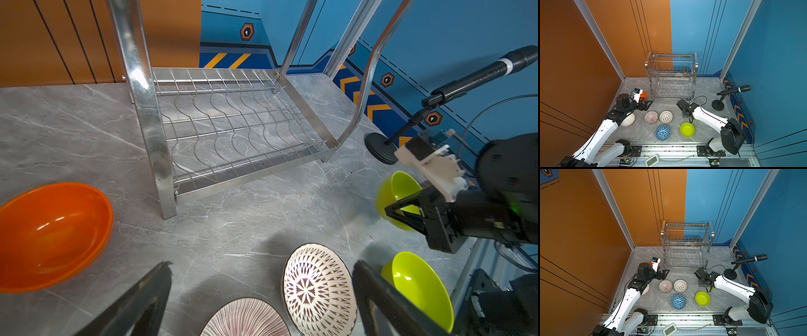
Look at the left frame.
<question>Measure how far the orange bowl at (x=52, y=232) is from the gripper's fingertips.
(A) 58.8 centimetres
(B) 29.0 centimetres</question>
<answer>B</answer>
